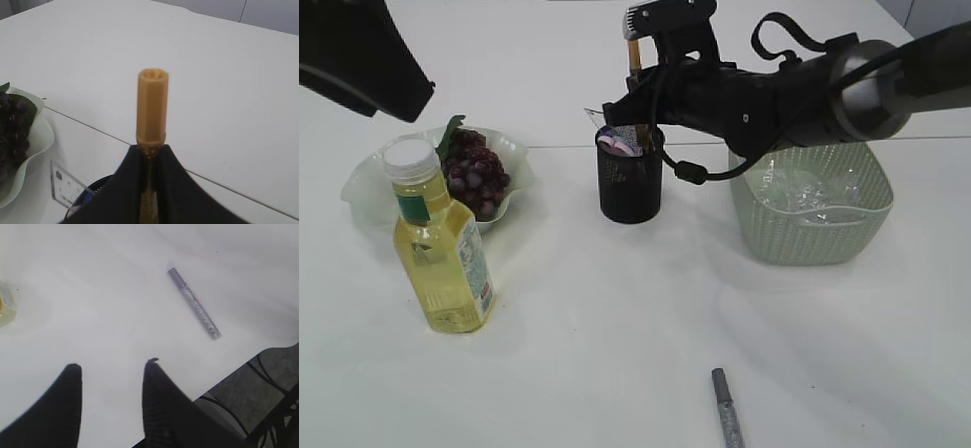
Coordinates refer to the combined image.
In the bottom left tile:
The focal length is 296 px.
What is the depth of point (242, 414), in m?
1.253
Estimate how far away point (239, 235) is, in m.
0.491
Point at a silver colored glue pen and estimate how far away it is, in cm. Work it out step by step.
Pixel: (194, 304)
Edge pixels: (170, 269), (217, 339)
Apparent size = √((217 − 170)² + (339 − 269)²) = 84 px
True size ≈ 13.0 cm
Distance = focal length × true size ÷ apparent size = 296 × 13.0 ÷ 84 = 45.8 cm
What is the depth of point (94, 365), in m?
0.429
